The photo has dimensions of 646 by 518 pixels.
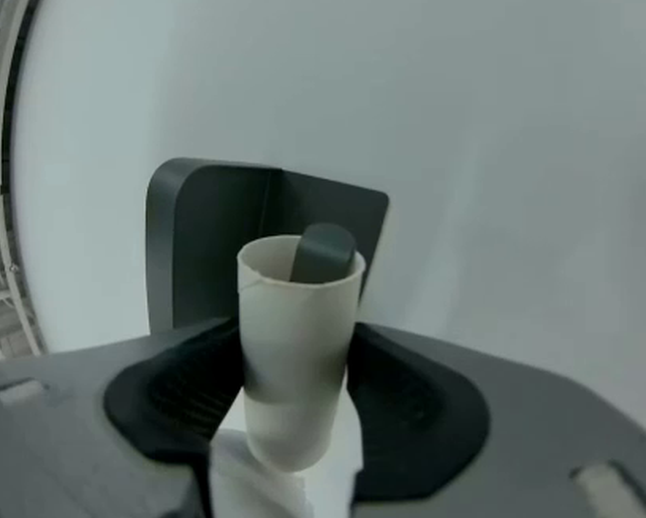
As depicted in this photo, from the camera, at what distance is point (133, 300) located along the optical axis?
294 millimetres

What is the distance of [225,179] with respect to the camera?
117mm

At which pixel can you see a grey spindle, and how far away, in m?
[326,249], 0.100 m

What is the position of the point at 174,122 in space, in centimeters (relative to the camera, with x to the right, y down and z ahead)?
(-15.4, -13.7, 19.3)

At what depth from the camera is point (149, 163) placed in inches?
8.57

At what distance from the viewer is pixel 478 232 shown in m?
0.16

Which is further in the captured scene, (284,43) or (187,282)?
(284,43)

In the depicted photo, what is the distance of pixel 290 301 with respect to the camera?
0.242 ft

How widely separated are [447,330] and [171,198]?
0.21 m

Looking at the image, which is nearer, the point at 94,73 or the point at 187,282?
the point at 187,282

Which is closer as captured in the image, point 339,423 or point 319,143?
point 319,143

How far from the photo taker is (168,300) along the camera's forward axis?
0.11 metres

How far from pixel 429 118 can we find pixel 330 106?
72 mm

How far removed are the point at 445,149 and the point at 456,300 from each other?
0.363ft

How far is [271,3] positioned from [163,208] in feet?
0.67

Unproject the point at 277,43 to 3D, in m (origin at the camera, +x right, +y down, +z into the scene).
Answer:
(-0.034, -0.174, 0.144)

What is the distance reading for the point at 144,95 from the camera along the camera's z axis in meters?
0.19

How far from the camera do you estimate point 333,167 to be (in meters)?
0.17
